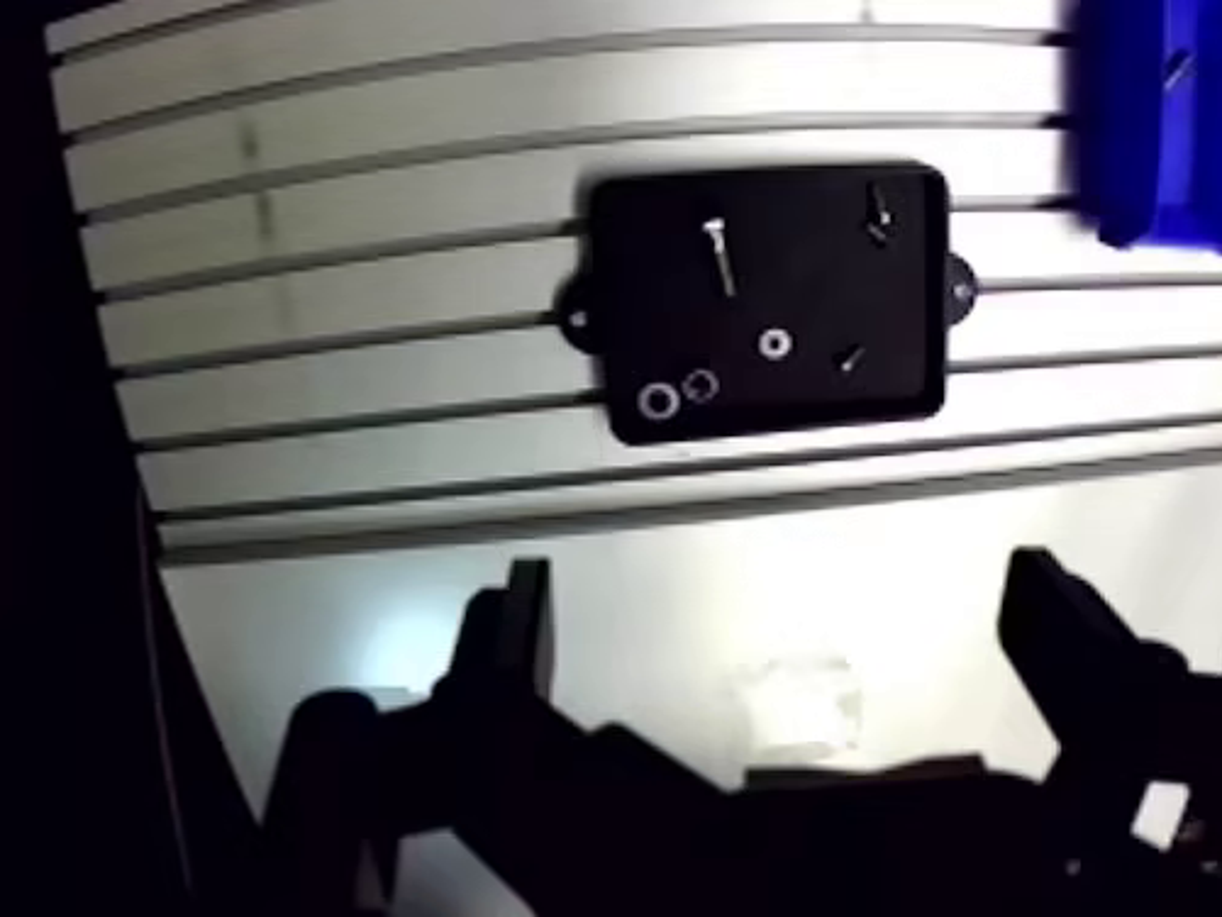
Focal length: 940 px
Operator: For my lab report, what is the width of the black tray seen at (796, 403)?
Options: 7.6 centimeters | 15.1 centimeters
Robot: 15.1 centimeters
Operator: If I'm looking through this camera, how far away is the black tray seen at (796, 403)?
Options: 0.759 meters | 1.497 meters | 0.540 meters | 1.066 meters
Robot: 0.540 meters
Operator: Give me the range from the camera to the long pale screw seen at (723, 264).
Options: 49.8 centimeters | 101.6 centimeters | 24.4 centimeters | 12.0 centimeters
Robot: 49.8 centimeters
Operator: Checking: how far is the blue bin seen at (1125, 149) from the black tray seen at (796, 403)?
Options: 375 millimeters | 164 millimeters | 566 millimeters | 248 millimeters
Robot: 248 millimeters
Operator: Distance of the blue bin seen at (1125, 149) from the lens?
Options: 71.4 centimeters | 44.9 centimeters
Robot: 44.9 centimeters
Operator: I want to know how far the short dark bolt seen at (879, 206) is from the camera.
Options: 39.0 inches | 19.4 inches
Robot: 19.4 inches
